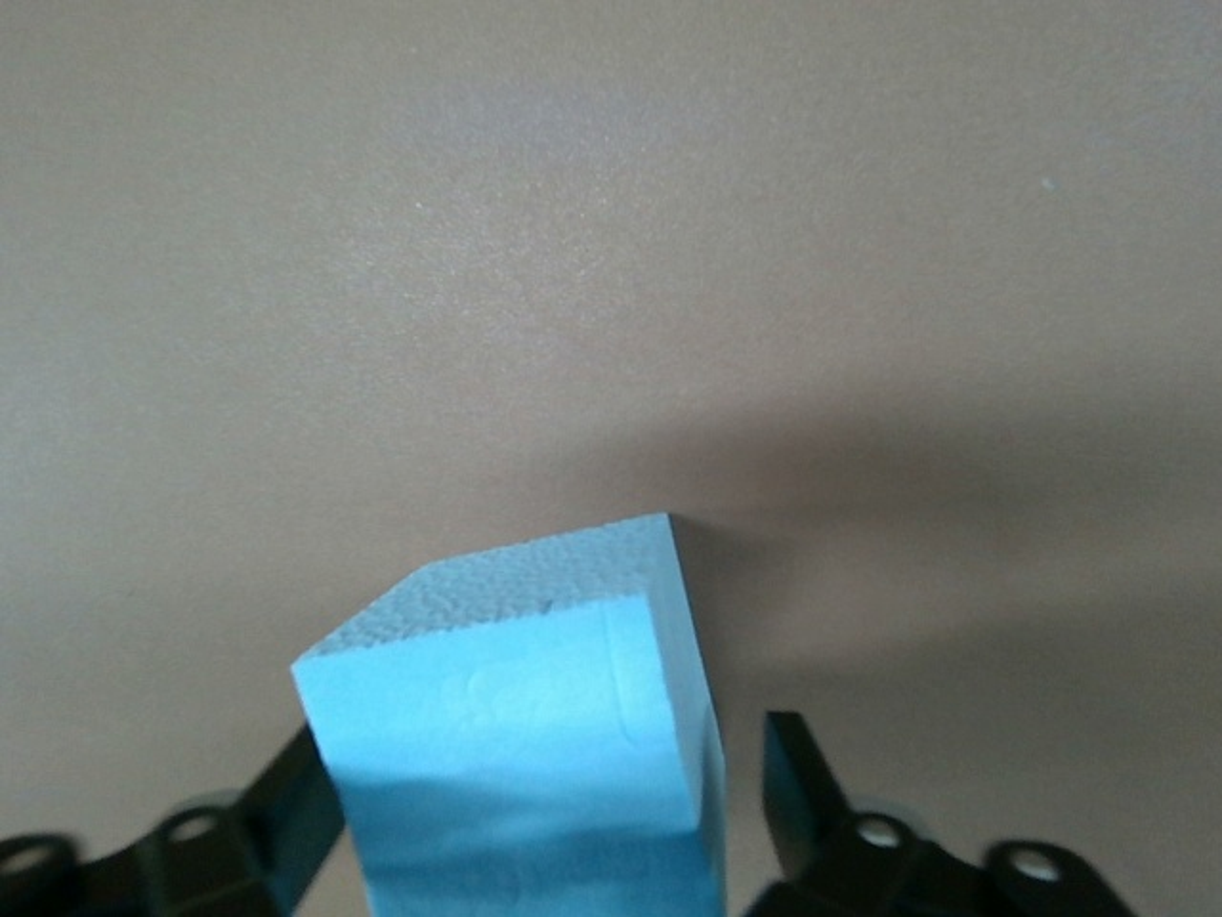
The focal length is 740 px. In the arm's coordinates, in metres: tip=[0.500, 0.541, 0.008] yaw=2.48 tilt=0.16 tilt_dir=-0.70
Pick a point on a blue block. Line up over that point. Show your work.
Blue block: pixel (522, 747)
Where the gripper would land: (567, 730)
Gap right in the picture ≈ 0.004 m
Gap up in the picture ≈ 0.024 m, after correcting for the viewing angle (in raw pixels, the point is below the landing spot)
Picture right, in the arm's axes = (cos(yaw), sin(yaw)) = (cos(2.48), sin(2.48)) = (-0.789, 0.614)
Picture up, in the arm's axes = (-sin(yaw), cos(yaw)) = (-0.614, -0.789)
Move = gap right × picture right + gap up × picture up = 0.004 × (-0.789, 0.614) + 0.024 × (-0.614, -0.789) = (-0.018, -0.016) m
Goal = tip + move = (0.500, 0.541) + (-0.018, -0.016) = (0.482, 0.525) m
Distance to move = √((-0.018)² + (-0.016)²) = 0.024 m
Lined up already (within 0.02 m)? 0.024 ≥ 0.02, so no
